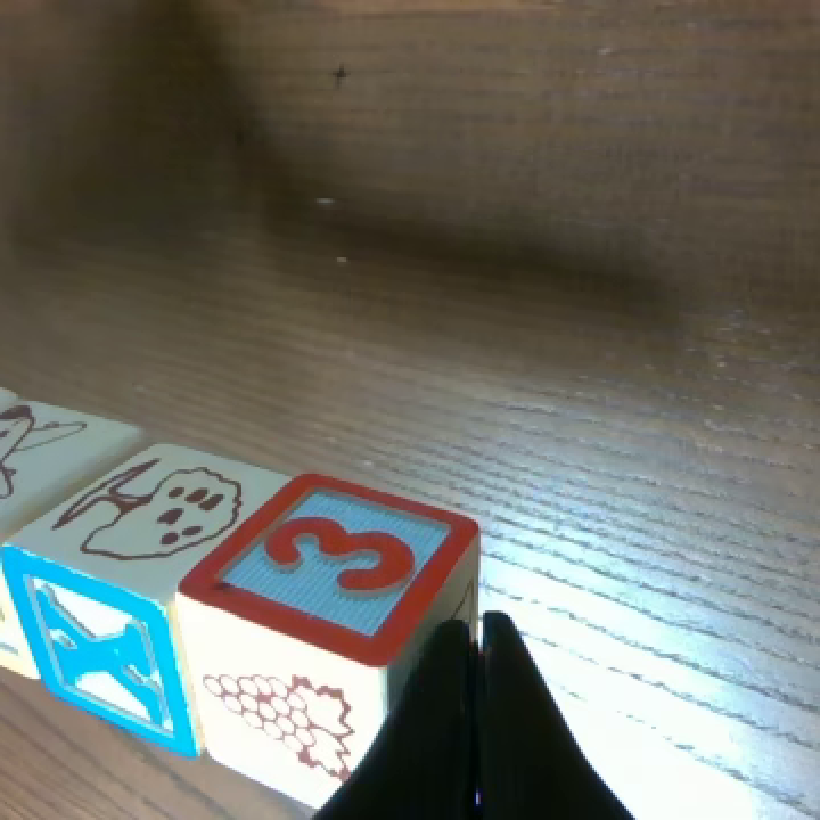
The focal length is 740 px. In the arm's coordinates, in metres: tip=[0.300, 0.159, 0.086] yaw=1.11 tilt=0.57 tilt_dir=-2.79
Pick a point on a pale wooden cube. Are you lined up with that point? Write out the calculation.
Pale wooden cube: at (315, 602)
Spot straight below the gripper: (621, 533)
Error right in the image: about -0.014 m
Error up in the image: about 0.011 m (measured in the arm's xy plane; from this camera angle, the point appears below the landing spot)
Image right, in the arm's axes = (cos(yaw), sin(yaw)) = (cos(1.11), sin(1.11)) = (0.445, 0.896)
Image up, in the arm's axes = (-sin(yaw), cos(yaw)) = (-0.896, 0.445)
Move = error right * image right + error up * image up = -0.014 * (0.445, 0.896) + 0.011 * (-0.896, 0.445) = (-0.016, -0.008) m
New position = tip + move = (0.300, 0.159) + (-0.016, -0.008) = (0.284, 0.151) m
Length of the move = sqrt((-0.016)^2 + (-0.008)^2) = 0.018 m
Lined up (within 0.02 m)? 0.018 < 0.02, so yes
